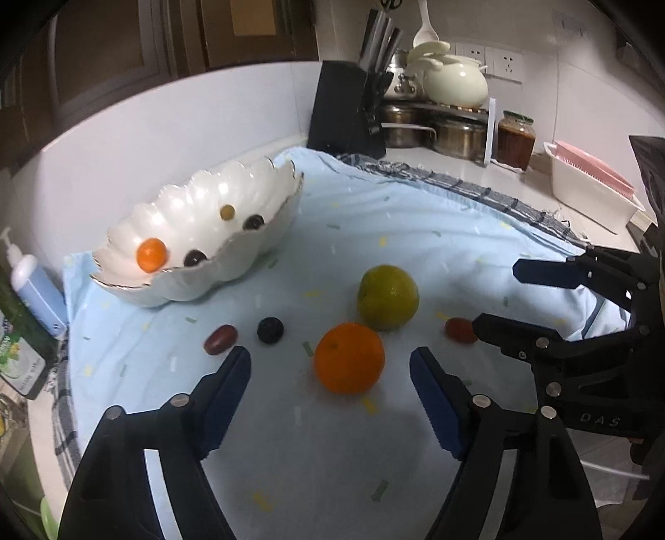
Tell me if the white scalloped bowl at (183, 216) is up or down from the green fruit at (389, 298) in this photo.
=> up
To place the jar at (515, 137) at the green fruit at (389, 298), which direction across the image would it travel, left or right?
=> left
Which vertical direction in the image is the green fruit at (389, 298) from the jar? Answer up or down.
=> down
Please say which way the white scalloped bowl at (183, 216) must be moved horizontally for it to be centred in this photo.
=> right
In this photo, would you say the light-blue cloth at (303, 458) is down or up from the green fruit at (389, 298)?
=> down
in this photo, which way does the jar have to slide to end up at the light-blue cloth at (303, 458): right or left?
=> left
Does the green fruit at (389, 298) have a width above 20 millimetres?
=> yes
